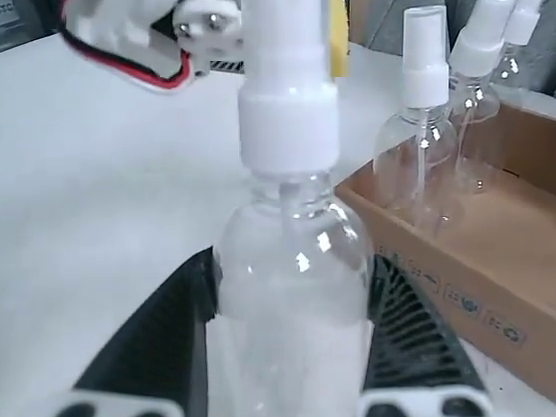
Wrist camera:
(1) What's farther from the viewpoint: point column 75, row 284 or point column 445, row 346?
A. point column 445, row 346 B. point column 75, row 284
Solution: B
(2) Depth order question: does point column 282, row 20 come after point column 358, row 117 going away from the camera?
A. Yes B. No
Solution: B
(3) Can you see whether point column 114, row 13 or point column 288, row 55 is farther from the camera?
A. point column 114, row 13 B. point column 288, row 55
Solution: A
(4) What's the camera depth reading for point column 328, row 147?
A. 2.8 cm B. 10.2 cm C. 19.5 cm D. 5.3 cm
Solution: B
